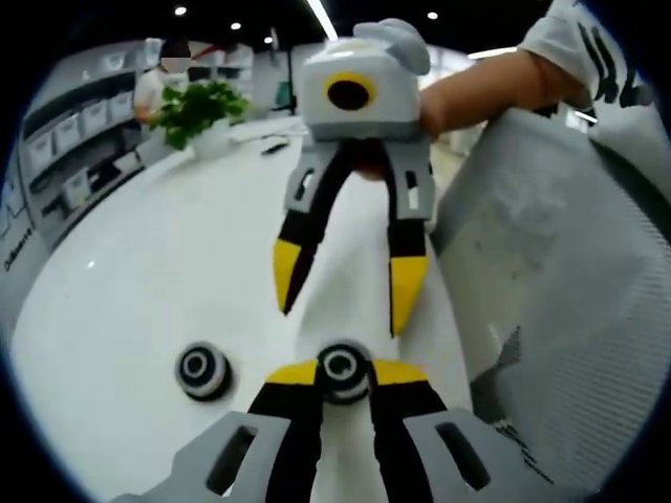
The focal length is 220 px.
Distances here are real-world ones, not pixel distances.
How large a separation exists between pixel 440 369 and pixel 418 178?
130 millimetres

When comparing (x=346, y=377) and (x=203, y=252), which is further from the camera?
(x=203, y=252)

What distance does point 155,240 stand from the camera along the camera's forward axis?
0.257 meters

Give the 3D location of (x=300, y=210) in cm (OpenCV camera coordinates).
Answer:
(-2.7, -3.1, 14.4)

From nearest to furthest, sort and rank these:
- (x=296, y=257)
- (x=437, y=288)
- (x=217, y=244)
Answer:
(x=296, y=257) → (x=437, y=288) → (x=217, y=244)

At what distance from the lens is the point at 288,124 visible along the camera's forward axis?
103.1 centimetres

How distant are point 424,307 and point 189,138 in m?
0.789

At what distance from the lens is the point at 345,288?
191 millimetres

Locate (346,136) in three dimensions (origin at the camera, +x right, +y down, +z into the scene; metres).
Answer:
(0.004, -0.083, 0.138)

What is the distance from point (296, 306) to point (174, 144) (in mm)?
726

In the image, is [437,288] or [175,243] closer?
[437,288]

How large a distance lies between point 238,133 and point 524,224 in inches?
49.81

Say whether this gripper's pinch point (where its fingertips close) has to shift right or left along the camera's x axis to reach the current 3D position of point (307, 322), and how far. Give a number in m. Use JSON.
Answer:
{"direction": "left", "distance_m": 0.029}

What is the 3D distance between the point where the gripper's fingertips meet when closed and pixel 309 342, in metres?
0.046

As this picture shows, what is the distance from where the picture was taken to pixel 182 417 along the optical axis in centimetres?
9.6

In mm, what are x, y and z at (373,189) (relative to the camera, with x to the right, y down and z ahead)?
(52, -109, 343)

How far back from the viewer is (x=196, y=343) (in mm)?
128

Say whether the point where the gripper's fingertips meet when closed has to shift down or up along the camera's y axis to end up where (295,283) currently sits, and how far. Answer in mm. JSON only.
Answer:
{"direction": "up", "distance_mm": 41}

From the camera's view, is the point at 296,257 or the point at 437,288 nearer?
the point at 296,257

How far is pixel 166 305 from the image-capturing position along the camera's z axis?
0.559 ft

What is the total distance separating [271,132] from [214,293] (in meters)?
0.908

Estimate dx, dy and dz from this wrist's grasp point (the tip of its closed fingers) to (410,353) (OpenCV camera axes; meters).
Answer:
(0.046, 0.011, 0.028)

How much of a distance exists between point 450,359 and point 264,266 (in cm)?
18.5

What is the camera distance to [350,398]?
0.363 ft

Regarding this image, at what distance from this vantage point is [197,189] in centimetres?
39.5

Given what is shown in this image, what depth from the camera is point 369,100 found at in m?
0.101

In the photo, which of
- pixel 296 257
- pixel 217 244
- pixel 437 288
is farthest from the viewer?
pixel 217 244
